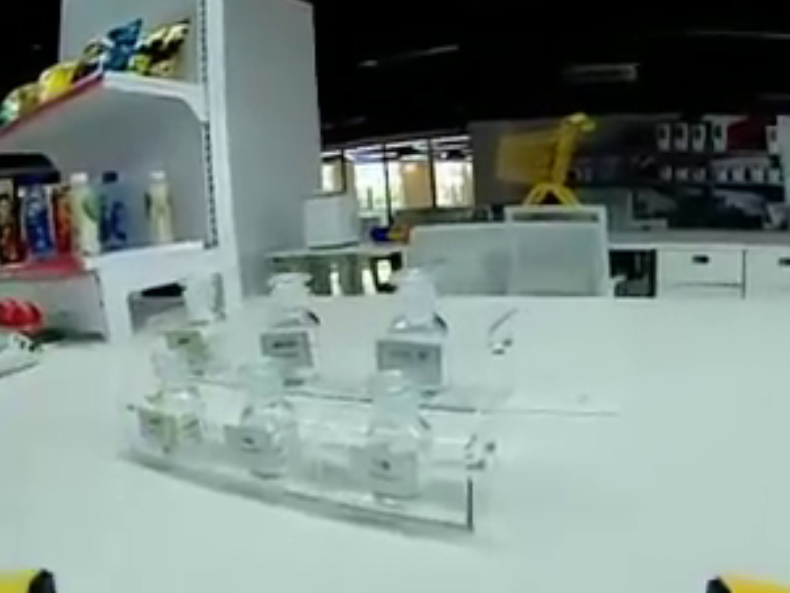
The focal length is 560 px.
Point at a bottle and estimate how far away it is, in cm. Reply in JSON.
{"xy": [395, 442], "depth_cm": 36.1}
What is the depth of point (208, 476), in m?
0.44
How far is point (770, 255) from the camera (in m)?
1.94
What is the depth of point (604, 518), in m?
0.33
